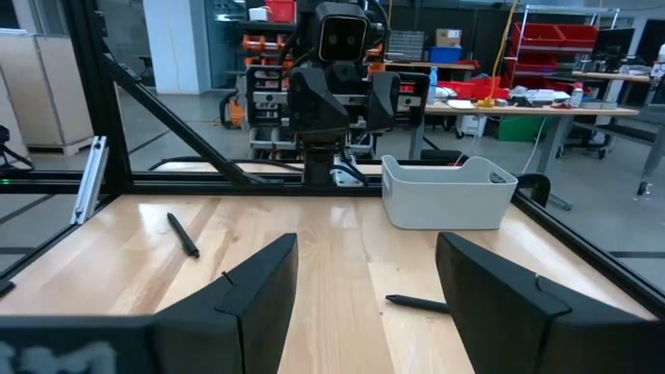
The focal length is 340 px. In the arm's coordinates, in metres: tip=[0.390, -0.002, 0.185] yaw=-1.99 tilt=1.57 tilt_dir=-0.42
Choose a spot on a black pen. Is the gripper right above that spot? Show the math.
Black pen: pixel (190, 248)
Going straight down, the gripper lands: below the image
Offset right in the image ~ -0.197 m
Offset up in the image ~ 0.291 m
Image right, in the arm's axes = (cos(yaw), sin(yaw)) = (cos(-1.99), sin(-1.99)) = (-0.407, -0.913)
Image up, in the arm's axes = (-sin(yaw), cos(yaw)) = (0.913, -0.407)
Move = offset right * image right + offset up * image up = -0.197 * (-0.407, -0.913) + 0.291 * (0.913, -0.407) = (0.346, 0.061) m
Goal = tip + move = (0.390, -0.002) + (0.346, 0.061) = (0.736, 0.059) m
Length of the move = sqrt(0.346**2 + 0.061**2) = 0.351 m
Lined up (within 0.02 m)? 0.351 >= 0.02, so no
